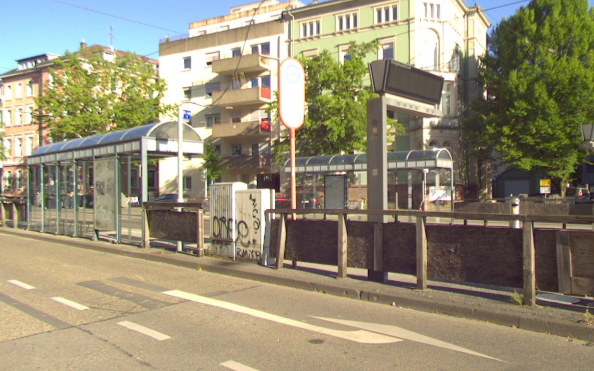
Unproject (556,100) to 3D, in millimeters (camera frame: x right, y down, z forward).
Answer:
(17550, -5624, 31580)

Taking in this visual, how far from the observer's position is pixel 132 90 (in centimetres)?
4533

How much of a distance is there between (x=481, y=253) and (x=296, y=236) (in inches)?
132

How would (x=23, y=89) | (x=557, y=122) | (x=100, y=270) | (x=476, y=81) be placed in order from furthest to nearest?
(x=23, y=89) > (x=476, y=81) > (x=557, y=122) > (x=100, y=270)

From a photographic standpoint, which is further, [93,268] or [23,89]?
[23,89]

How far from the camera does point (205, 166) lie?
151ft

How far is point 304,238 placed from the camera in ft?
26.6

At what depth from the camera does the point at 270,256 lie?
8.88 meters

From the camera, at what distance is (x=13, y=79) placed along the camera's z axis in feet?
206

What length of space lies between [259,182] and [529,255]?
1631 inches

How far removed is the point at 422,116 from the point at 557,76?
77.6 ft

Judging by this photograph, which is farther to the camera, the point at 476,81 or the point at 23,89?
the point at 23,89

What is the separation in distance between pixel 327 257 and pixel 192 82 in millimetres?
41882

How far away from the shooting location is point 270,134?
1649 inches

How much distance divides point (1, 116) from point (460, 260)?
236 feet

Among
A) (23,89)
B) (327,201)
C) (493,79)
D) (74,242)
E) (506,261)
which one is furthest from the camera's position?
(23,89)

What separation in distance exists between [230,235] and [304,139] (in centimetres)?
2507

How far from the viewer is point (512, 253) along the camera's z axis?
5487 millimetres

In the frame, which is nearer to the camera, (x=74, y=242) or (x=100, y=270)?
(x=100, y=270)

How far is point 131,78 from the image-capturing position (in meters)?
44.4

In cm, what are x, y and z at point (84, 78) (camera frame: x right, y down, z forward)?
(-1806, -894, 4382)

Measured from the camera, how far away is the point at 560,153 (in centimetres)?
3255

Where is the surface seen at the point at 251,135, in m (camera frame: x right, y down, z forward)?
(-3.66, -4.03, 41.06)
